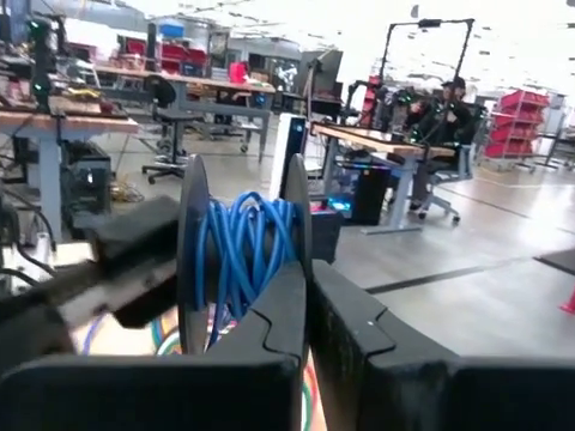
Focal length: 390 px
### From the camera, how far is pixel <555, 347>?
It's about 203.9 cm away.

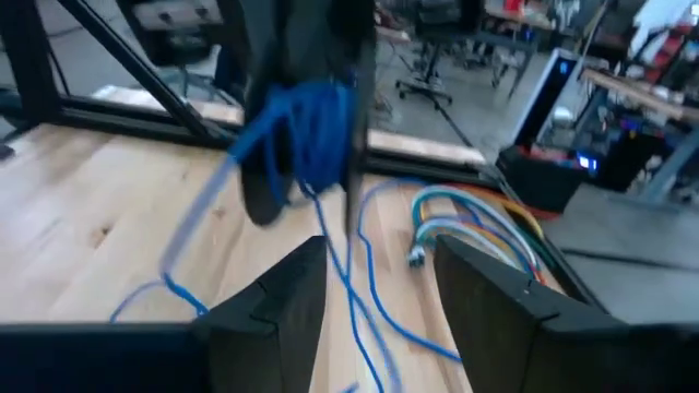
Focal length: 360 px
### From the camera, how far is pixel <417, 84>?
It's about 379.0 cm away.

